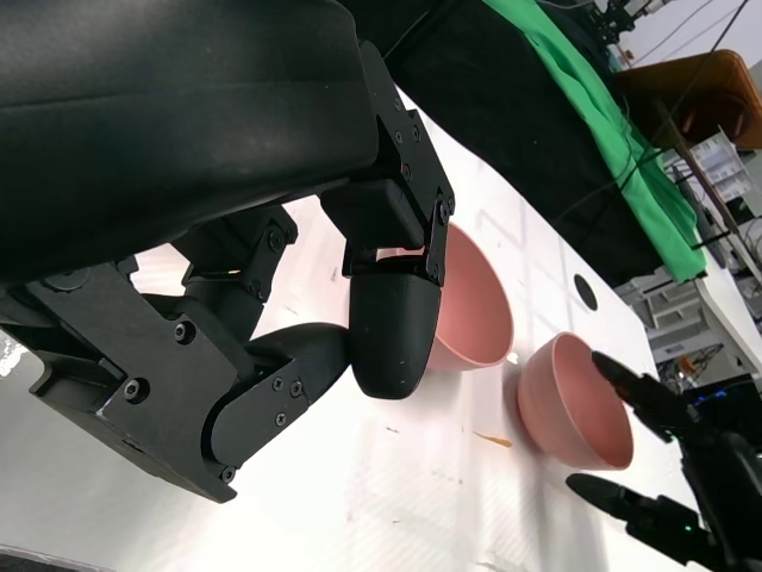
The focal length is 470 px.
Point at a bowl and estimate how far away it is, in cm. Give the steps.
Pixel: (569, 431)
Opposite edges: (536, 351), (605, 468)
Apparent size = sqrt((605 - 536)^2 + (468 - 351)^2) = 136 px
Physical size ≈ 10.2 cm
Distance from the camera = focal length * physical size / apparent size = 470 * 10.2 / 136 = 35.2 cm
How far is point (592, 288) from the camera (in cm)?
68.9
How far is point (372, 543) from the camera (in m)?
0.251
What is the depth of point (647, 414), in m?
0.311
